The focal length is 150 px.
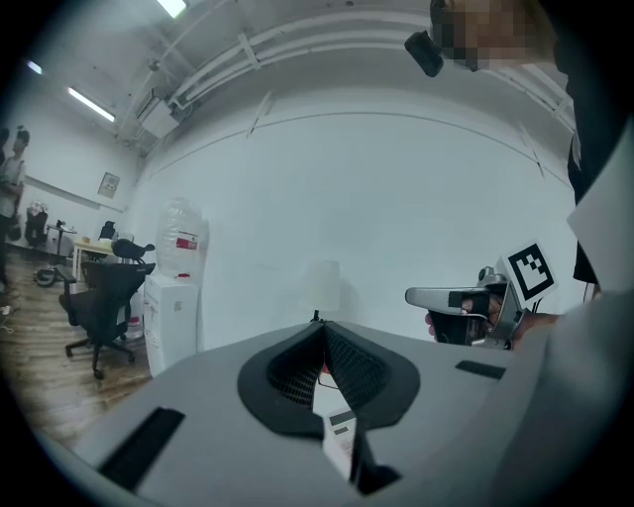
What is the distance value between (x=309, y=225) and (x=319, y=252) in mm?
146

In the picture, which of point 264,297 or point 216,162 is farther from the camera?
point 216,162

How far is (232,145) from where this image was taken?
1.05 m

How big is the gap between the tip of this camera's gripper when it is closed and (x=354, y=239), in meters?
0.59

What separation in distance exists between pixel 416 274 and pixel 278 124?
4.526 ft

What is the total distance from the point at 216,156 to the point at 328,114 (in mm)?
1035

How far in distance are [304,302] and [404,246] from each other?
488 mm

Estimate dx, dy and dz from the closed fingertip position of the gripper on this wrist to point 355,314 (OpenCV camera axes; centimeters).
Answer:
(15.2, 22.4, 50.6)

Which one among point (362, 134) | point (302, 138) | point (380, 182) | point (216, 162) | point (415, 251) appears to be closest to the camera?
point (415, 251)

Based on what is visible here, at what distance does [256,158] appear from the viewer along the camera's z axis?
0.92 meters

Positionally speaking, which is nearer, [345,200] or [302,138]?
[345,200]

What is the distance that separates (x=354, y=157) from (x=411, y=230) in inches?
19.62

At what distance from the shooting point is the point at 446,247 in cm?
56.2

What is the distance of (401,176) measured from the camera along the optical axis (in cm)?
66.5

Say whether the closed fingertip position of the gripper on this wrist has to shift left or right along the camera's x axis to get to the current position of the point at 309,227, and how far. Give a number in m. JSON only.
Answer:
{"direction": "left", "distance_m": 0.052}

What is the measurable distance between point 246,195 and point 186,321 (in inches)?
36.17

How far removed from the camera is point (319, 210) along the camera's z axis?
0.74 metres

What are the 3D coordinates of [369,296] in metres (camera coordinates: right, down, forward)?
(0.223, 0.197, 0.614)

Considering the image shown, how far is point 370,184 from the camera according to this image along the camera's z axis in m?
0.70

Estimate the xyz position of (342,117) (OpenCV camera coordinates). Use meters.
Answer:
(0.164, -0.926, 0.822)

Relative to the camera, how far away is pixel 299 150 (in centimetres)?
84.2

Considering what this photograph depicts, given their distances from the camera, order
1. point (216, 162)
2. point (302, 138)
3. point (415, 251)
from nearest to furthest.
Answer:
point (415, 251), point (302, 138), point (216, 162)

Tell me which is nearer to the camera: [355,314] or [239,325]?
[355,314]

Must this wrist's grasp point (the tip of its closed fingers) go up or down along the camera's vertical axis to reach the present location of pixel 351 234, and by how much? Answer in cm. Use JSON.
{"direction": "up", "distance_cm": 13.2}

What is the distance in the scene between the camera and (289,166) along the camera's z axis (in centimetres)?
83.4

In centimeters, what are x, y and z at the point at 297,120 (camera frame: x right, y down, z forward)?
(-15.7, -98.8, 90.9)

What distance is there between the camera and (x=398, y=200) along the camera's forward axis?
25.60 inches
